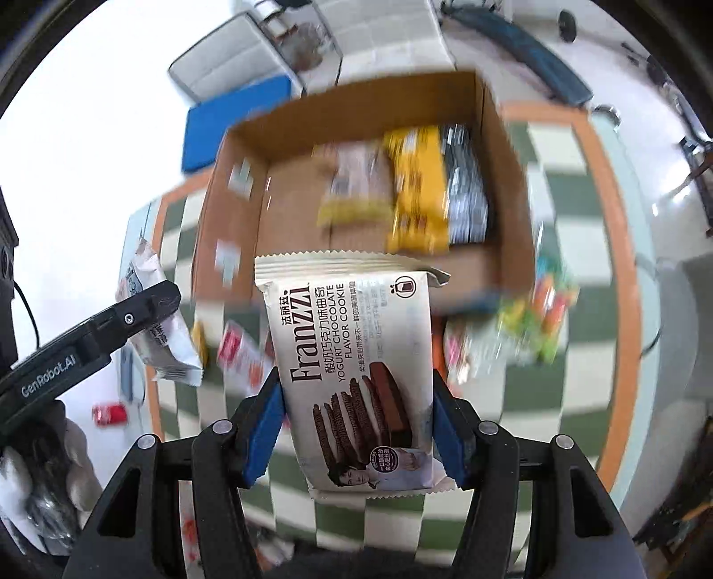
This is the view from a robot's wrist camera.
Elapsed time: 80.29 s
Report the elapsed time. 80.29 s
Need depth of the box located at (357, 103) from the camera. [mm] A rough figure will do. Just the number. 255
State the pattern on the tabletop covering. green and white checks
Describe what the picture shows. A robot gripper holds a white Franzzi cookie package above a checkered table with an open cardboard box and assorted snack packets, while another robot arm is visible at the left.
How far back from the lens is the colourful candy bag located at (539, 321)? [mm] A rough figure will do. Just the number. 241
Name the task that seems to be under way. packing snacks into a box
